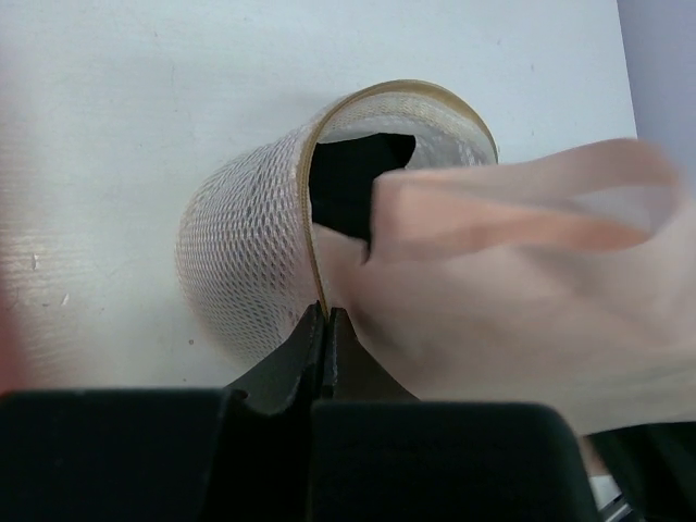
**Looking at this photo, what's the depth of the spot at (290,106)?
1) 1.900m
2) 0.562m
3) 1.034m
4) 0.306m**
4

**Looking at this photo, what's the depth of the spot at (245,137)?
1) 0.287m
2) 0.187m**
1

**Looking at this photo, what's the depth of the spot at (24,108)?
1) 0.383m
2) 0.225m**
2

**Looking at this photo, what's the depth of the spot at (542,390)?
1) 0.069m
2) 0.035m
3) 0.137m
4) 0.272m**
3

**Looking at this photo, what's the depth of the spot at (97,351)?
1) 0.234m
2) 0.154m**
1

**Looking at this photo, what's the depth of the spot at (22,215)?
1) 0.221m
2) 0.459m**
1

